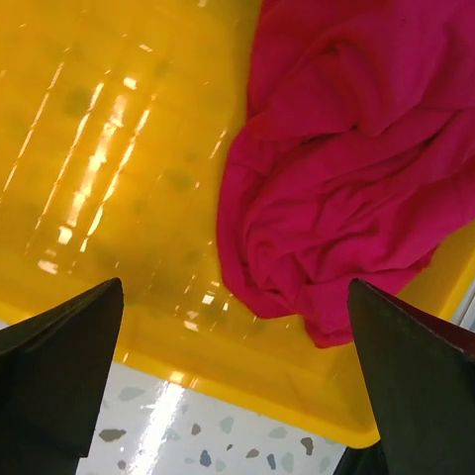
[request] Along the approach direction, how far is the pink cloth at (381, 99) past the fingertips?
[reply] around 0.083 m
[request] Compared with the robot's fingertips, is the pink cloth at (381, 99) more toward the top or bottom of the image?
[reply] top
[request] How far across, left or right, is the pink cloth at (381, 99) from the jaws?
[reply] 0.067 m to the right
